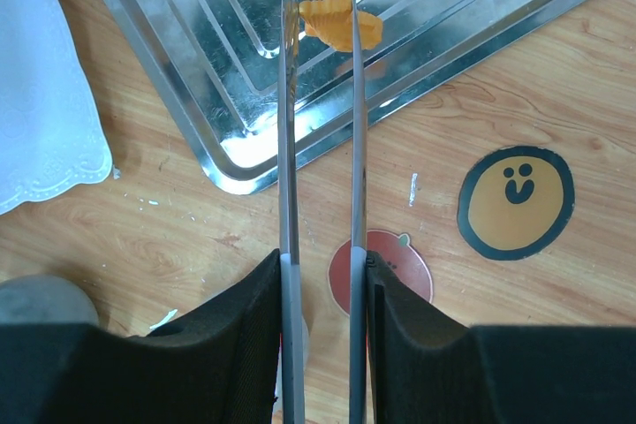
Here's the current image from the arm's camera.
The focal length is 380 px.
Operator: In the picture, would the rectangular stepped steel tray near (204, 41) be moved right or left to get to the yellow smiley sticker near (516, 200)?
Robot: Right.
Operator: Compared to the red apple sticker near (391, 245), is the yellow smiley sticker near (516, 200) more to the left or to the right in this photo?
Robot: Right.
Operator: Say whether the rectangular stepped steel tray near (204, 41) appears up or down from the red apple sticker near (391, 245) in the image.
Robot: Up.
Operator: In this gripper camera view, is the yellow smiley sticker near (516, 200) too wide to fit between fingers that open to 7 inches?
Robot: No.
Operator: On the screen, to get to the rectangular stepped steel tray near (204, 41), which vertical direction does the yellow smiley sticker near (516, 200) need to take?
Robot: Up.
